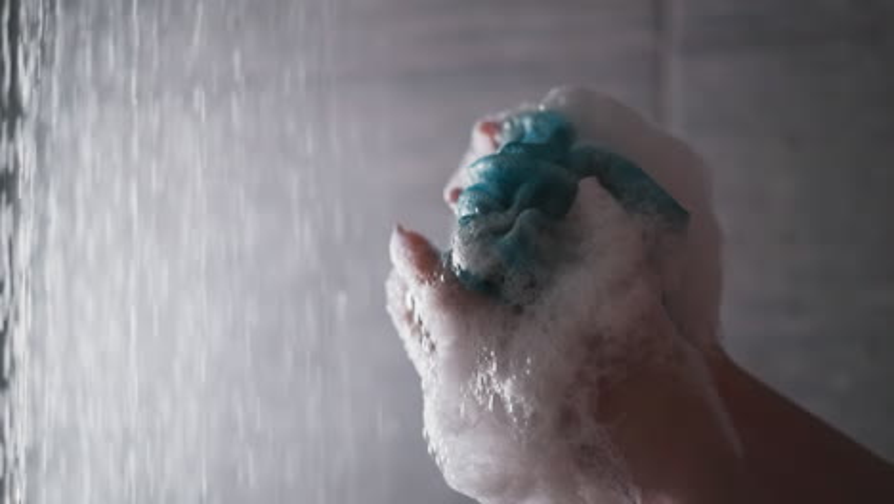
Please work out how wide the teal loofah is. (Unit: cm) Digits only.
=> 8.5
